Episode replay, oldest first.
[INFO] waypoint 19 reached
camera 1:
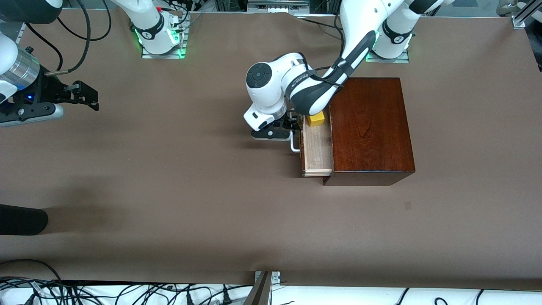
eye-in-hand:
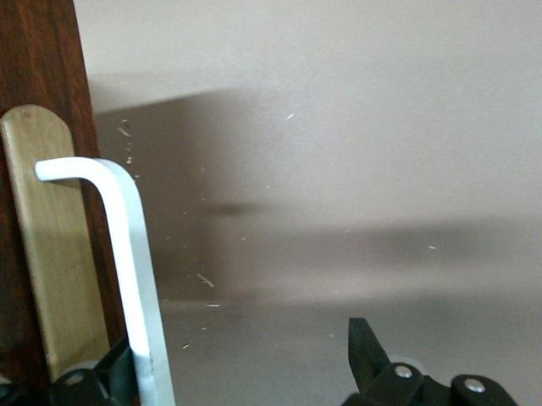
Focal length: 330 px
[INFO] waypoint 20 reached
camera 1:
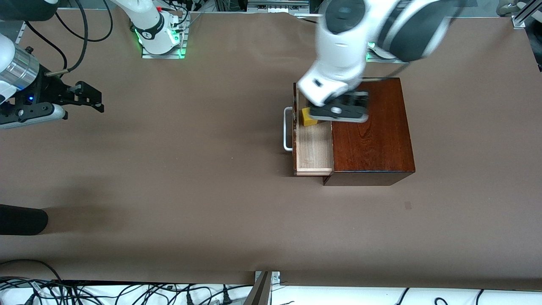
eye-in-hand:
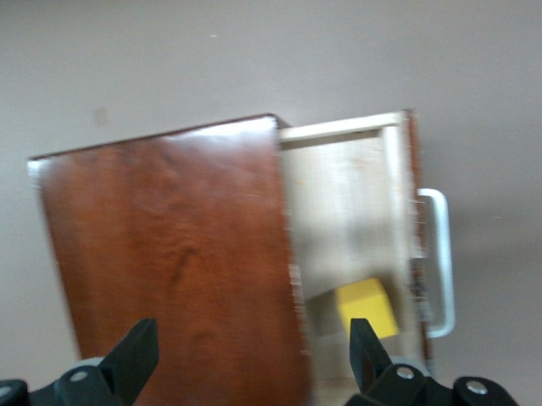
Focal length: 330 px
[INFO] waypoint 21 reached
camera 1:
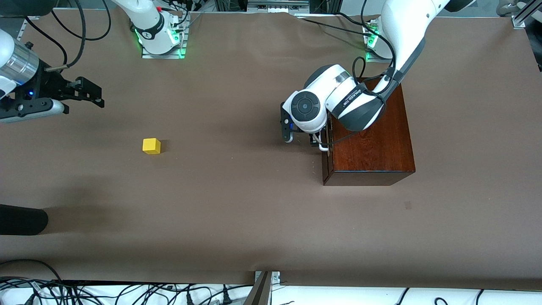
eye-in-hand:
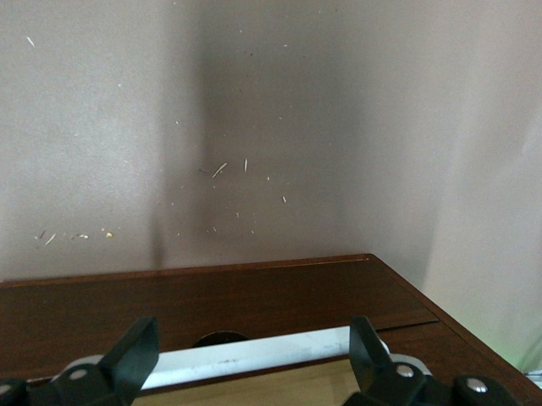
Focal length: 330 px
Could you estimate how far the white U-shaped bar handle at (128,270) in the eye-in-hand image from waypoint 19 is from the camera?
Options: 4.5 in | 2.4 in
4.5 in
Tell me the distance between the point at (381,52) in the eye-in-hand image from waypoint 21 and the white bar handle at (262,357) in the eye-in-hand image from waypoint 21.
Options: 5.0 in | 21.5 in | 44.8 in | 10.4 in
10.4 in
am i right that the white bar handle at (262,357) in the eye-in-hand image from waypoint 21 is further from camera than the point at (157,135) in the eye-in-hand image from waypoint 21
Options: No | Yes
No
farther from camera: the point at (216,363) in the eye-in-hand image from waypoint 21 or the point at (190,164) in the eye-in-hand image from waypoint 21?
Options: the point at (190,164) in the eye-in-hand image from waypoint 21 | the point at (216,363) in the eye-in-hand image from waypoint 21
the point at (190,164) in the eye-in-hand image from waypoint 21
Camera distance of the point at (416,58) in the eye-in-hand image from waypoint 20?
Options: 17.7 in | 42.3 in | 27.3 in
17.7 in
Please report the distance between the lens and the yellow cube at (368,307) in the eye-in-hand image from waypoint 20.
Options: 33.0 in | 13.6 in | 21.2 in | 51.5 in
13.6 in
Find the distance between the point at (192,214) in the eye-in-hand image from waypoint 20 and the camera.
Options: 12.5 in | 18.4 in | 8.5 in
12.5 in
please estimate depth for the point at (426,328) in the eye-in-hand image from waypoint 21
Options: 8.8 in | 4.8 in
8.8 in
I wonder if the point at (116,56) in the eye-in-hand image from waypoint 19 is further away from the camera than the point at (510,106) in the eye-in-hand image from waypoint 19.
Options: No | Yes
Yes
